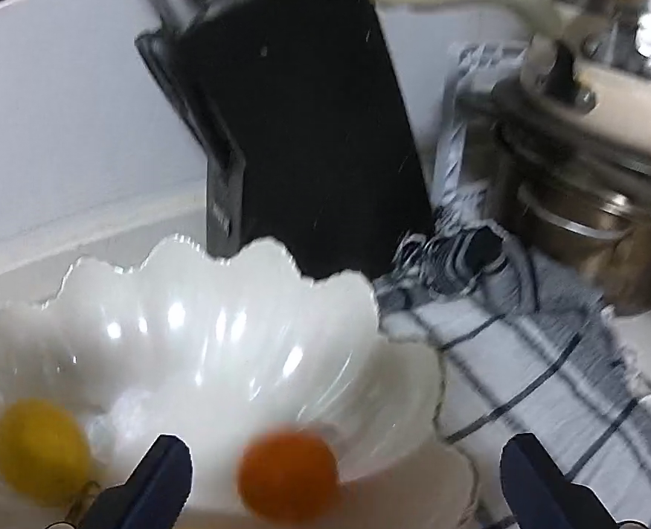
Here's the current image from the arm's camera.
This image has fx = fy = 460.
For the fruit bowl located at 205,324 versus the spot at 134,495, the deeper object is the fruit bowl located at 205,324.
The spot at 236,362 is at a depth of 264mm.
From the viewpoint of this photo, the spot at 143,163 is 347mm away.
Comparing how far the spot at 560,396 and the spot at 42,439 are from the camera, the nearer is the spot at 42,439.
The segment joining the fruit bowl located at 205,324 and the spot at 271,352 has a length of 46mm.
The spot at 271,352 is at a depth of 260mm.
